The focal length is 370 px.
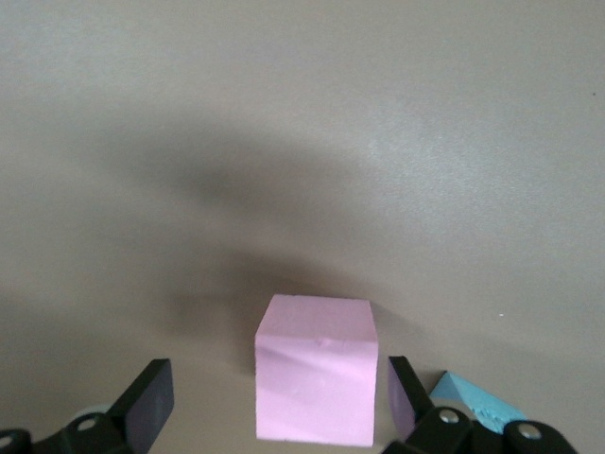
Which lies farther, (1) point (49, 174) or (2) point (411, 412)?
(1) point (49, 174)

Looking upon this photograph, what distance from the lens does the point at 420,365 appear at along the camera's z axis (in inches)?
9.44

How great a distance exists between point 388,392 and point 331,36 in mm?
187

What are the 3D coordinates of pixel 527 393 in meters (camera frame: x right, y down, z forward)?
(0.146, 0.109, 0.238)

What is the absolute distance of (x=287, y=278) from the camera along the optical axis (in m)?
0.236

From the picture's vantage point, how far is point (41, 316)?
252mm

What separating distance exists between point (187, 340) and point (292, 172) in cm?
13.4

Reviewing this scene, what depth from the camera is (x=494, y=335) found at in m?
0.233

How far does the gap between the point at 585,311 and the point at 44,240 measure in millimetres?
352

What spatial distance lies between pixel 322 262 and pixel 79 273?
16.4cm

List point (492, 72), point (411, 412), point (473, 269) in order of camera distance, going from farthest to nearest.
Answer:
point (473, 269)
point (492, 72)
point (411, 412)

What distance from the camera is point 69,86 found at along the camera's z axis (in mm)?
223

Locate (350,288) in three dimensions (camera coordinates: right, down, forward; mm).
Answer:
(29, 39, 234)

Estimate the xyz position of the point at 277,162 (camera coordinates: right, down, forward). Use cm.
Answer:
(-1.7, -4.0, 22.3)

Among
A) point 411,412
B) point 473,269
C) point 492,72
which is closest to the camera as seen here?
point 411,412

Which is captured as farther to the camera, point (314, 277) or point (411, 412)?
point (314, 277)

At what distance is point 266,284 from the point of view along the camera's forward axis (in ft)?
0.779

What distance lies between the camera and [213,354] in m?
0.249

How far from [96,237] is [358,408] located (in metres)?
0.193

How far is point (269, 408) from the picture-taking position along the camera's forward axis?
18.8cm

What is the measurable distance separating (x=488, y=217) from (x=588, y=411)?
0.484 ft

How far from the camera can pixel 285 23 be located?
20.9 cm
